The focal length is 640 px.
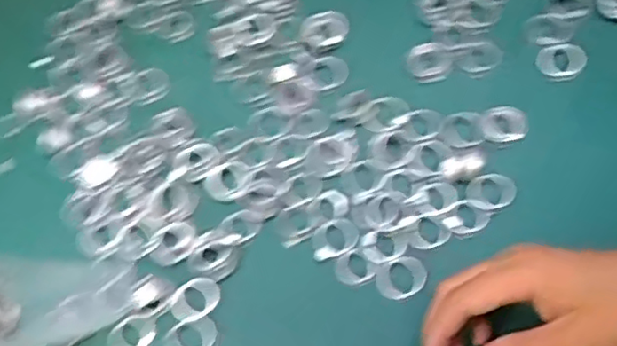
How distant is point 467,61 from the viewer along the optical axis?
0.480 m

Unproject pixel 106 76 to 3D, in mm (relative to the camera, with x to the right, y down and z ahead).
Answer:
(-155, -74, 489)

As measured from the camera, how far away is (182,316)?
405mm

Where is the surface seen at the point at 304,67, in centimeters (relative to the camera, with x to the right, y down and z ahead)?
(-0.3, -7.9, 47.9)

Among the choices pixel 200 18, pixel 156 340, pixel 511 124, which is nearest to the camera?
pixel 156 340

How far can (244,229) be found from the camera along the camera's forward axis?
0.431 metres

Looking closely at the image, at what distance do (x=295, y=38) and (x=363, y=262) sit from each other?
0.613ft

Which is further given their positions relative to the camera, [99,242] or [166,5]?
[166,5]

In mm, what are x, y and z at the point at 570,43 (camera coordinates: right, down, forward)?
(193, -95, 469)

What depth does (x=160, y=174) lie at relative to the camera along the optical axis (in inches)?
17.93

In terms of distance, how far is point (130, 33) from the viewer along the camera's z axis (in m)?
0.518

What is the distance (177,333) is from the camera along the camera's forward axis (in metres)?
0.399

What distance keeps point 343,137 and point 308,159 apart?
1.12 inches

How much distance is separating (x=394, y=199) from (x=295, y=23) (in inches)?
6.57

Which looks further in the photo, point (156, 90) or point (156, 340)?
point (156, 90)

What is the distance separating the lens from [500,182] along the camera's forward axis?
42.6cm

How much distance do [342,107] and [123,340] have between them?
0.218 meters

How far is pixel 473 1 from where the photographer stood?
499mm

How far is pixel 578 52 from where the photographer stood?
1.515 feet

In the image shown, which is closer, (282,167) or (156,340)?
(156,340)

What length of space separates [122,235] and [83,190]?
4.9 centimetres

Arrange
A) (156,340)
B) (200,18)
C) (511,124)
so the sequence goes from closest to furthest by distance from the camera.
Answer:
(156,340) → (511,124) → (200,18)

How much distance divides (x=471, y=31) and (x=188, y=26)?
0.222 m
